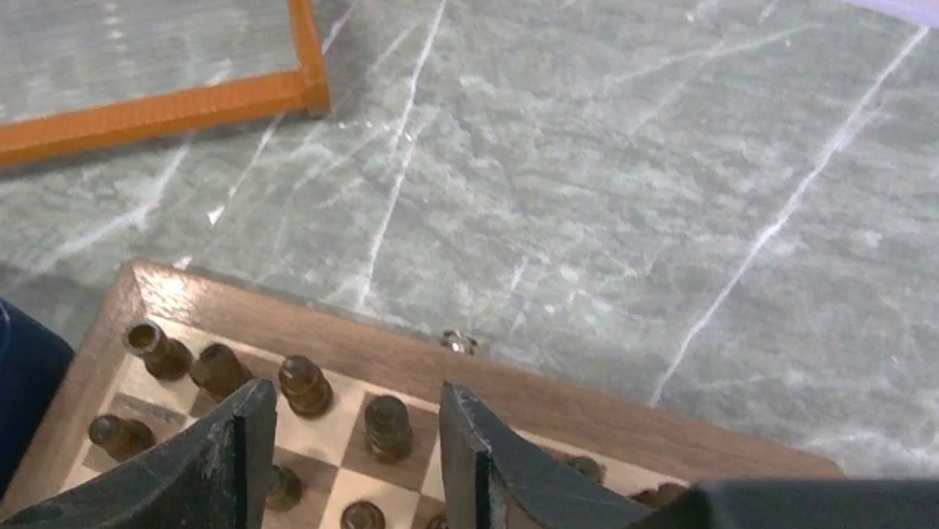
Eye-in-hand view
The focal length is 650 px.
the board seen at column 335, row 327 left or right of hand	Left.
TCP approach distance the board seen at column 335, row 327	8 centimetres.
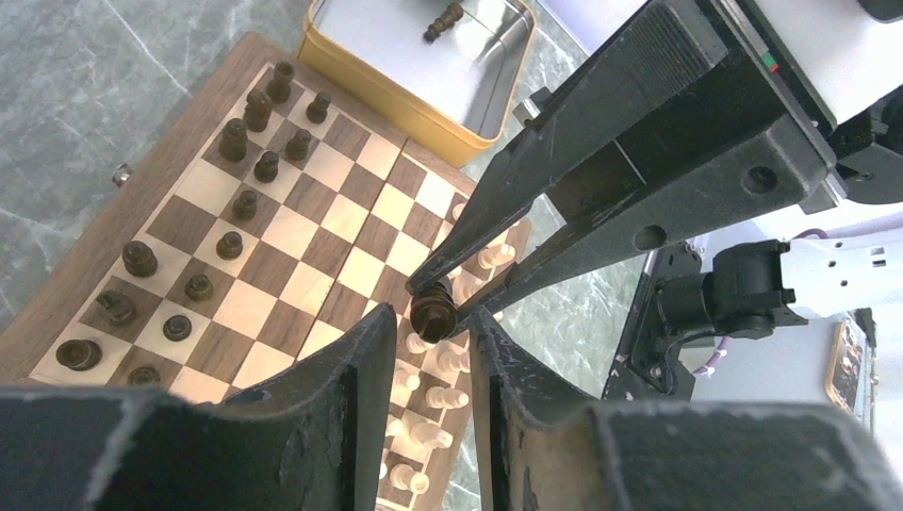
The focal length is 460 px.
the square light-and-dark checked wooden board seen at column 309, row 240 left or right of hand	Left.
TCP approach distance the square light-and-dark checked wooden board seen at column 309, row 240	14 centimetres.
